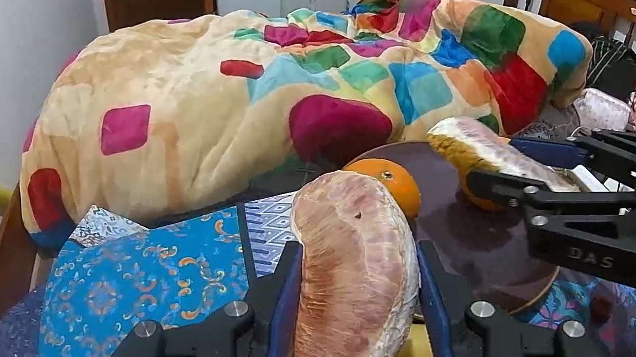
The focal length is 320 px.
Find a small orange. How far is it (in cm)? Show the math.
Pixel: (398, 180)
Opposite edges: (362, 159), (420, 204)
Span in the image = √((420 - 362)² + (204 - 159)²) = 73 px
Real span ≈ 5.3 cm
Depth = focal length × real span / span in the image = 320 × 5.3 / 73 = 23.2 cm
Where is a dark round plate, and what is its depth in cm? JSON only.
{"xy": [483, 247], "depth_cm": 23.0}
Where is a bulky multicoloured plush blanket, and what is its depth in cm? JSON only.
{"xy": [165, 118], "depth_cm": 39.6}
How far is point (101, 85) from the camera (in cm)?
40.7
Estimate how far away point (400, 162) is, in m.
0.297
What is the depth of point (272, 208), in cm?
26.0
